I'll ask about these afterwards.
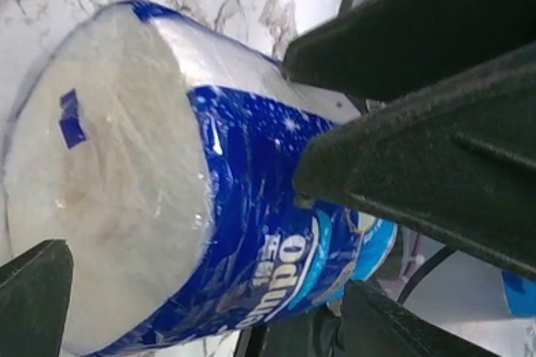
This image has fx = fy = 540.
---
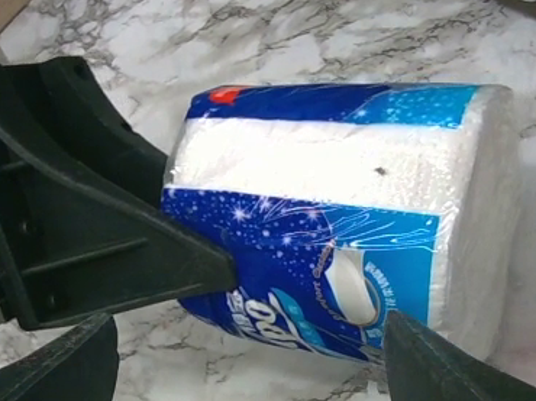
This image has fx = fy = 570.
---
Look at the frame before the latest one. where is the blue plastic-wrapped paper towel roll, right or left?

left

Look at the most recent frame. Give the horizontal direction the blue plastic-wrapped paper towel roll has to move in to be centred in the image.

left

